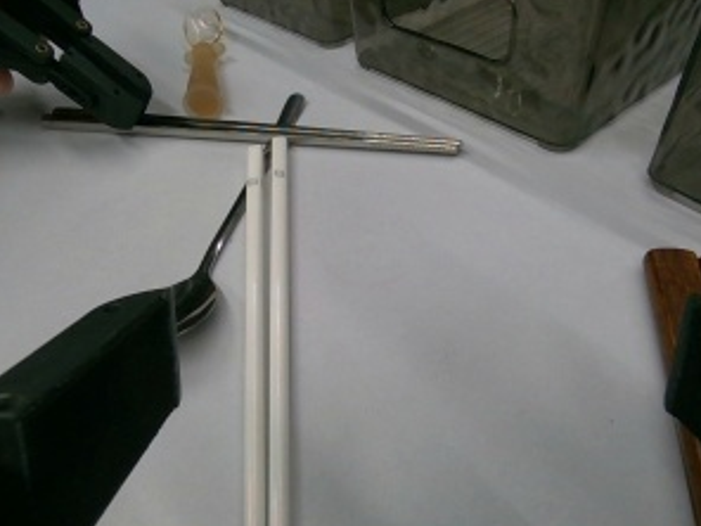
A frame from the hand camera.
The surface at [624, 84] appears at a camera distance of 225 millimeters.
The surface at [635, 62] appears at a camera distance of 222 millimeters.
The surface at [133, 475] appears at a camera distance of 151 millimeters.
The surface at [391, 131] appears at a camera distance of 256 millimeters.
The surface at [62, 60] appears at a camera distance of 251 millimeters.
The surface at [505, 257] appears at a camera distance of 187 millimeters.
